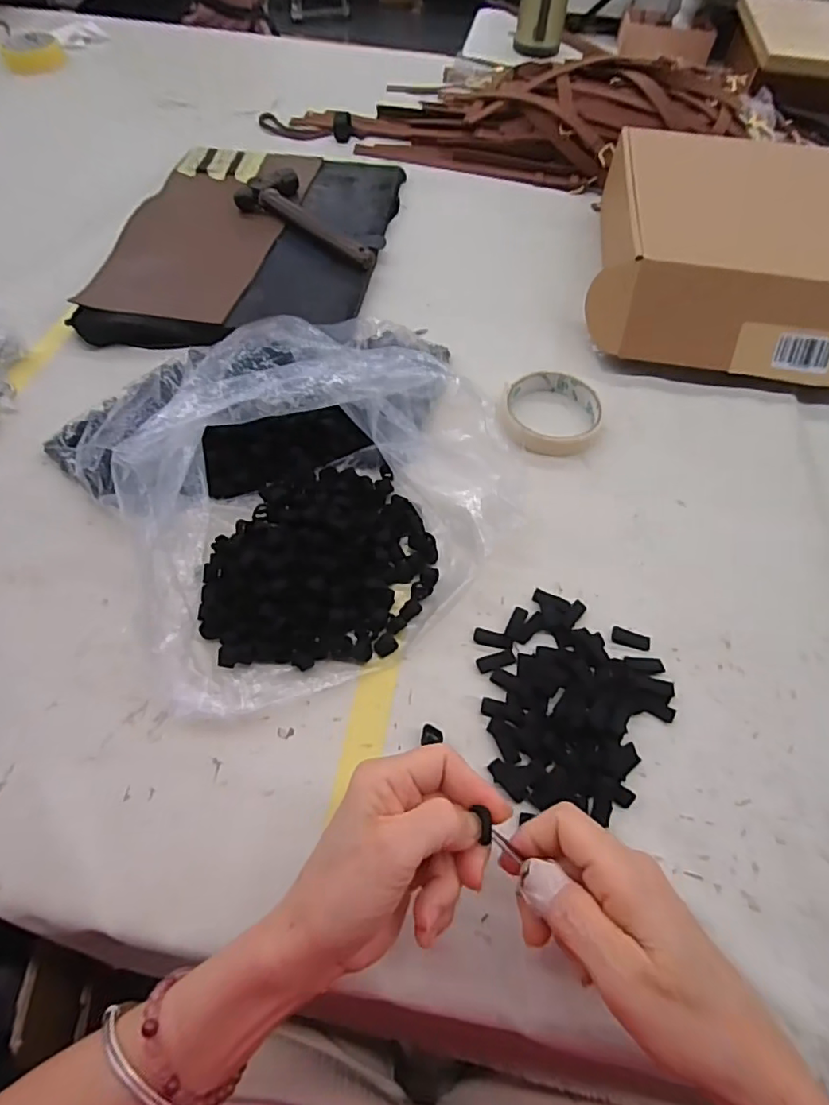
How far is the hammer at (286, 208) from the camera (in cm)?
60.1
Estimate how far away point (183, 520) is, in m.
0.29
